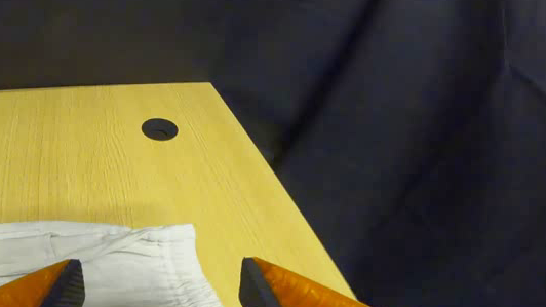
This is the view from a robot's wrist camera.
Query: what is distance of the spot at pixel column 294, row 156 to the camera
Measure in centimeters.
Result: 69.5
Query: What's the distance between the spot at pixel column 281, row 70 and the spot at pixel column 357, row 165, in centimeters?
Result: 25.6
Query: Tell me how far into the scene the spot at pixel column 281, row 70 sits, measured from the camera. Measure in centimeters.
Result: 64.0
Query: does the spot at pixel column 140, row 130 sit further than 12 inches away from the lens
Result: yes
